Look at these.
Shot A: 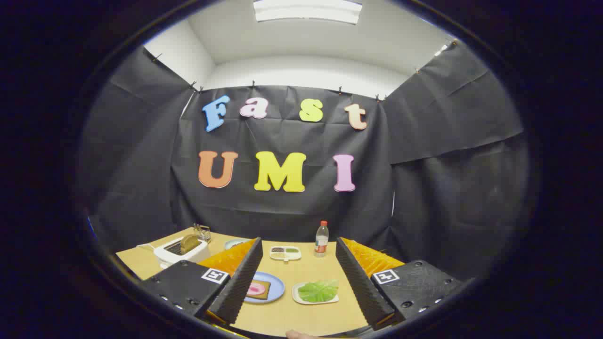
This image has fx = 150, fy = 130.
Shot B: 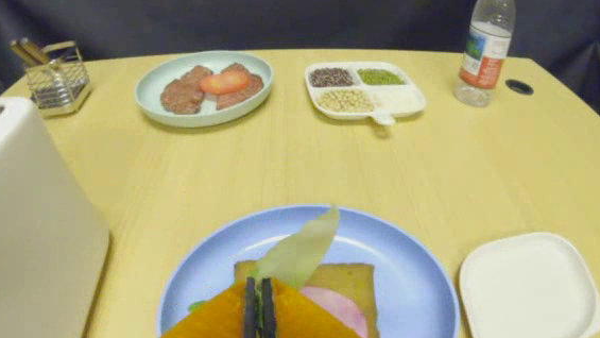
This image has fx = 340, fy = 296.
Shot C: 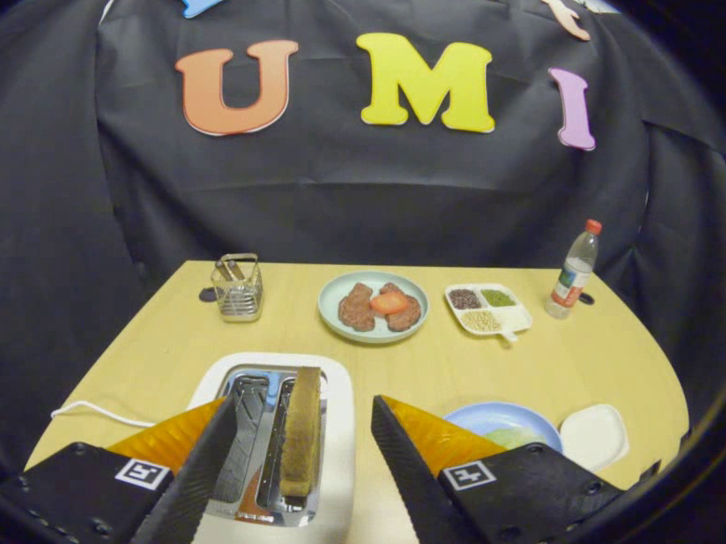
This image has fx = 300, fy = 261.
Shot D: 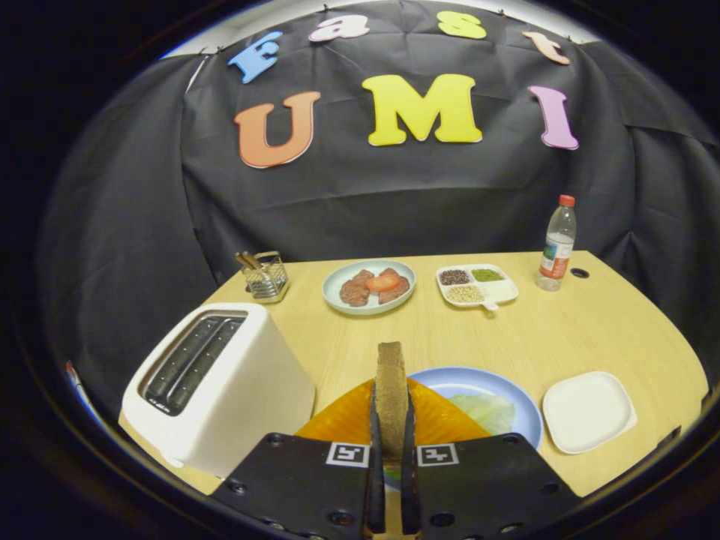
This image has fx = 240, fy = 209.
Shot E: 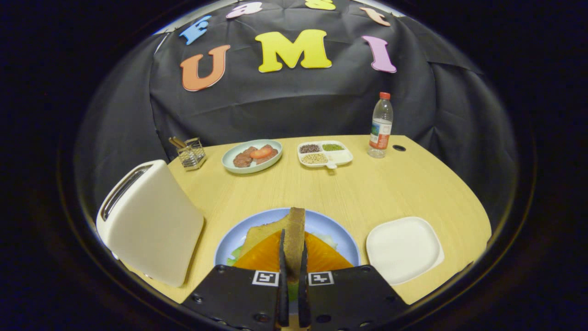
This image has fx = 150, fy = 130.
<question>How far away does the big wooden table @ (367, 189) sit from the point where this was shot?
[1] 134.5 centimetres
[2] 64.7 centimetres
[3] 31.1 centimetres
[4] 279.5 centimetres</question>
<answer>[3] 31.1 centimetres</answer>
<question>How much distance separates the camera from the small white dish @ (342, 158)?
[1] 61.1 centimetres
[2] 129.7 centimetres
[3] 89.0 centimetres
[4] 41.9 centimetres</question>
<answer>[4] 41.9 centimetres</answer>
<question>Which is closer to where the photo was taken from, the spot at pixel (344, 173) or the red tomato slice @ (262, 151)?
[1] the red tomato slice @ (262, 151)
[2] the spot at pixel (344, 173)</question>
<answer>[2] the spot at pixel (344, 173)</answer>
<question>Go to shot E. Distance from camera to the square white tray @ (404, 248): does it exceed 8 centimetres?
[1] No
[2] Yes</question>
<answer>[2] Yes</answer>
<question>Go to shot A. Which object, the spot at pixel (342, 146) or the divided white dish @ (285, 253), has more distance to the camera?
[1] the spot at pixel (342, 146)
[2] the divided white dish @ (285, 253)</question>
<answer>[1] the spot at pixel (342, 146)</answer>
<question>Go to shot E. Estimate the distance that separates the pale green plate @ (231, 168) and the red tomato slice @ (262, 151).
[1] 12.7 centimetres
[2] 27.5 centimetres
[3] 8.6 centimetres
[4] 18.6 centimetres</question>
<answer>[1] 12.7 centimetres</answer>
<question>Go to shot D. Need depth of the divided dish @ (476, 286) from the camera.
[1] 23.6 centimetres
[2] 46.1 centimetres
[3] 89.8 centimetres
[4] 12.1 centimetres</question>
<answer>[2] 46.1 centimetres</answer>
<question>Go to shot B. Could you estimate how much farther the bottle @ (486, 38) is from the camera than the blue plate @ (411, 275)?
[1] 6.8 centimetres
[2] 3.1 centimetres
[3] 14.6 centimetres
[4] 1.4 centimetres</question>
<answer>[3] 14.6 centimetres</answer>
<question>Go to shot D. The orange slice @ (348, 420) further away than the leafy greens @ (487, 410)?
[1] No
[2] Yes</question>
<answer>[1] No</answer>
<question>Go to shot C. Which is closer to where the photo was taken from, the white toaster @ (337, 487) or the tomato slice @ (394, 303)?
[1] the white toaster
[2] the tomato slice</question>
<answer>[1] the white toaster</answer>
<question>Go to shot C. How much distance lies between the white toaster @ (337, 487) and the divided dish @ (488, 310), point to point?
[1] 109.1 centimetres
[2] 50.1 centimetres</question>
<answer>[2] 50.1 centimetres</answer>
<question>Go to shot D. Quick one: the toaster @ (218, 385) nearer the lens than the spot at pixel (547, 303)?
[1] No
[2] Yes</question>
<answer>[2] Yes</answer>
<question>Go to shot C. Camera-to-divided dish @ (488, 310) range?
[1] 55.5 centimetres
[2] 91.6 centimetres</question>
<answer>[1] 55.5 centimetres</answer>
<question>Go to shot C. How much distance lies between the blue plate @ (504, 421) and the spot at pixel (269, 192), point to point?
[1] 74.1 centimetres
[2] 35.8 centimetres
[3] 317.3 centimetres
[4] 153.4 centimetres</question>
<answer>[1] 74.1 centimetres</answer>
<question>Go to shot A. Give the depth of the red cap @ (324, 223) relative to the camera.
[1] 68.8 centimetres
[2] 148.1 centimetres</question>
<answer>[1] 68.8 centimetres</answer>
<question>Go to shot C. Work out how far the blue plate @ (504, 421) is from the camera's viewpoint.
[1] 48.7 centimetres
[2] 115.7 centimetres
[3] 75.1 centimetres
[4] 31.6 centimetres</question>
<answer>[4] 31.6 centimetres</answer>
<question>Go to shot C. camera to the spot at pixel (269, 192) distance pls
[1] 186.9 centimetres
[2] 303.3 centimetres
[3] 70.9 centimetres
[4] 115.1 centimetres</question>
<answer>[3] 70.9 centimetres</answer>
